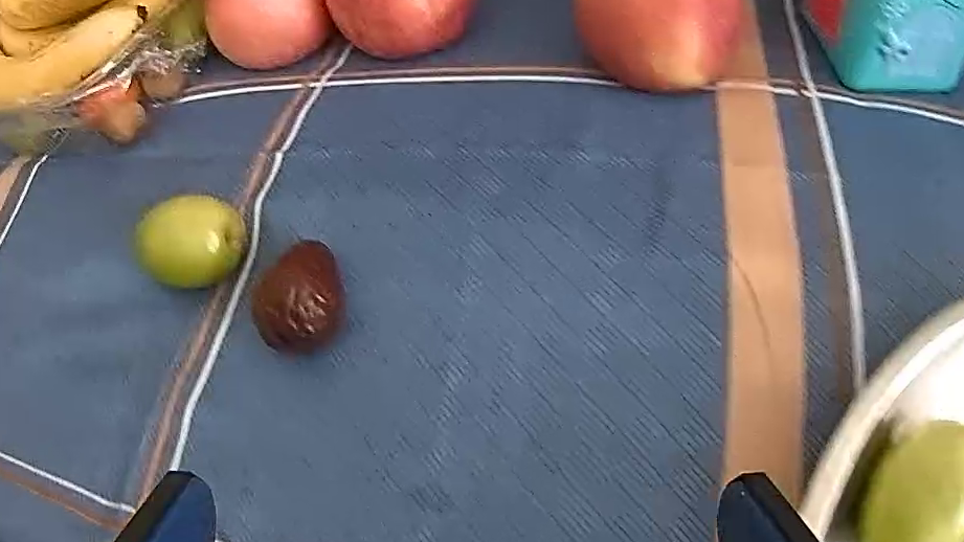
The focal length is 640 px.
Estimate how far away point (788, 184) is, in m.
0.215
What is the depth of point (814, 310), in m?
0.188
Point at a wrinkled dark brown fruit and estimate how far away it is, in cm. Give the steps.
Position in the image: (298, 295)
Edges: (298, 244), (298, 351)
Apparent span = 351 - 244 = 107 px
Actual span ≈ 3.8 cm
Depth = focal length * actual span / apparent span = 640 * 3.8 / 107 = 22.7 cm
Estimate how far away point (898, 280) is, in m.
0.185
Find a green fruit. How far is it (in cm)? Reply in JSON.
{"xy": [933, 479], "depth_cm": 13.2}
